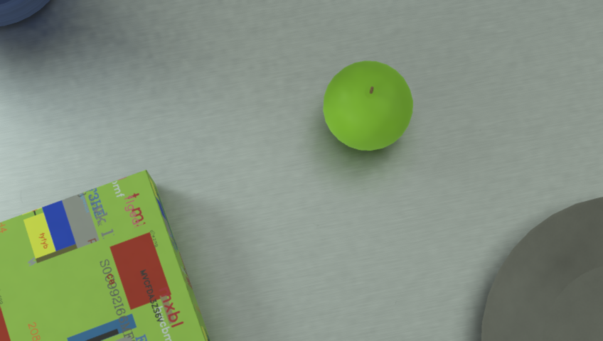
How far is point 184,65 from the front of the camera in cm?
79.6

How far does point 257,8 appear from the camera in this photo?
810 millimetres

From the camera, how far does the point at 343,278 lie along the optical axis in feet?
2.47

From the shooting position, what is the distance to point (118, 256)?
70.5 cm

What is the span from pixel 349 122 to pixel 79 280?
240 mm

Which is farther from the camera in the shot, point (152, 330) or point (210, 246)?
point (210, 246)

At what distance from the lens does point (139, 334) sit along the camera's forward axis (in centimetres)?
69.0

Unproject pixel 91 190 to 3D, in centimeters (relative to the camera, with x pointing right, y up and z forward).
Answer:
(-16.3, -1.6, 71.7)

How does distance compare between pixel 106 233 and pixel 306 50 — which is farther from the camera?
pixel 306 50

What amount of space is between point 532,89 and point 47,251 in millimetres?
422

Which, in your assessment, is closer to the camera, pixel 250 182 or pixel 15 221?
pixel 15 221

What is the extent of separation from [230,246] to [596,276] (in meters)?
0.30

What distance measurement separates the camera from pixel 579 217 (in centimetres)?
74.4

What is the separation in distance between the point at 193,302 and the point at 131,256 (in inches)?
2.33

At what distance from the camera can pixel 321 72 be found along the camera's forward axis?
0.80m

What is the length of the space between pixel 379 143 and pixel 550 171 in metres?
0.15

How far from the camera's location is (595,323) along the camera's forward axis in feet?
2.43

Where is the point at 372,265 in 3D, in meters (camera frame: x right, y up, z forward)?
(0.058, -0.077, 0.754)

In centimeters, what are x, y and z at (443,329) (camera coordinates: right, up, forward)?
(11.4, -12.8, 74.2)

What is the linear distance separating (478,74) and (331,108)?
5.76 inches

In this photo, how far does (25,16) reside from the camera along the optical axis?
2.624ft
